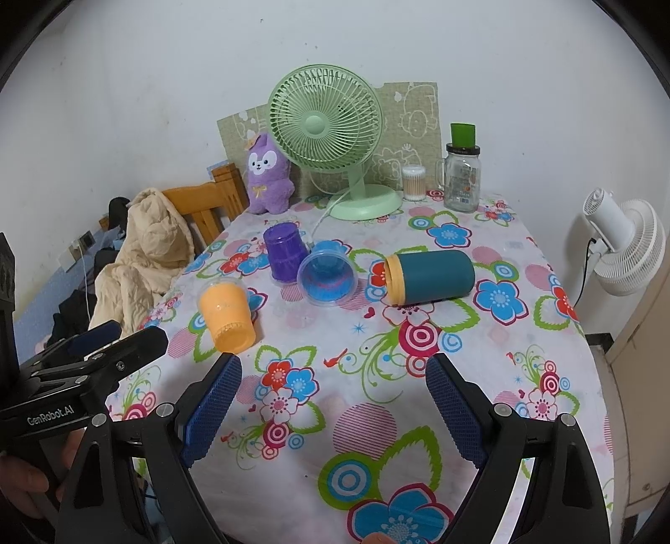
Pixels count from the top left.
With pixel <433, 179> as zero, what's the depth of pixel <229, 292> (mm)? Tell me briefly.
Roughly -275 millimeters.
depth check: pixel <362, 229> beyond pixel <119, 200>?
no
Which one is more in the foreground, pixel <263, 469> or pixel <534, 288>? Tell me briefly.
Closer: pixel <263, 469>
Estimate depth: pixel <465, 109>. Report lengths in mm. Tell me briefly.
443 millimeters or so.
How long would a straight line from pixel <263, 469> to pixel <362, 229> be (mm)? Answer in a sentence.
The distance is about 434 millimeters.
